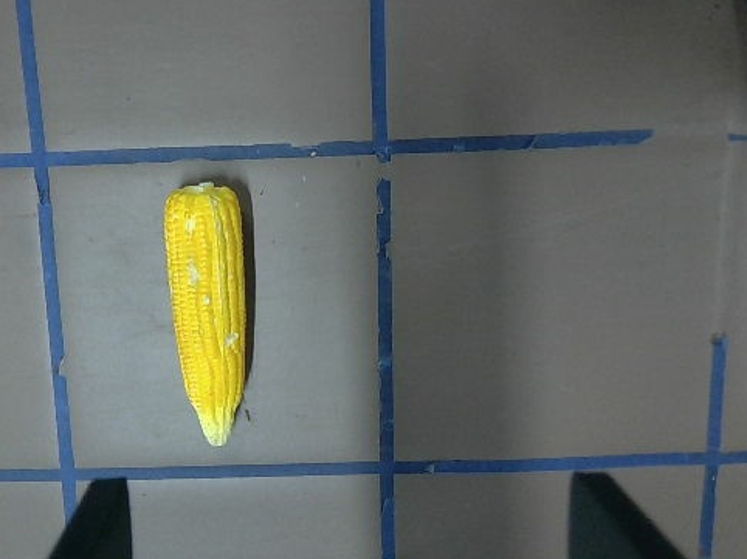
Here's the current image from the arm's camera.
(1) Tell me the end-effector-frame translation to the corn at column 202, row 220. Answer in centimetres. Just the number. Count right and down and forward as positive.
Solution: -7.0, -3.3, 30.5
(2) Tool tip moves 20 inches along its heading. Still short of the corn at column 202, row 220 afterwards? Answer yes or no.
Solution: no
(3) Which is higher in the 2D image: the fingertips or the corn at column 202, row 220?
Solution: the corn at column 202, row 220
